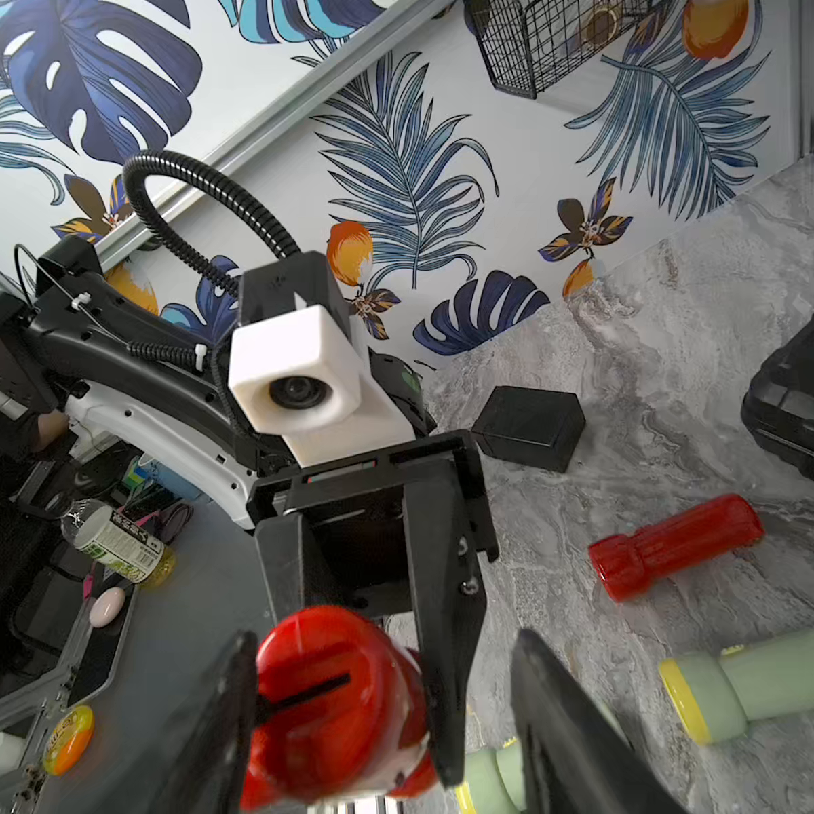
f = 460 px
Q: The small black box at (526, 428): still ahead of the fingertips after they advance 0.2 metres in the direction they face? (yes/no)
A: yes
Q: quick check: the small black box at (526, 428) left or right of the tool tip
A: right
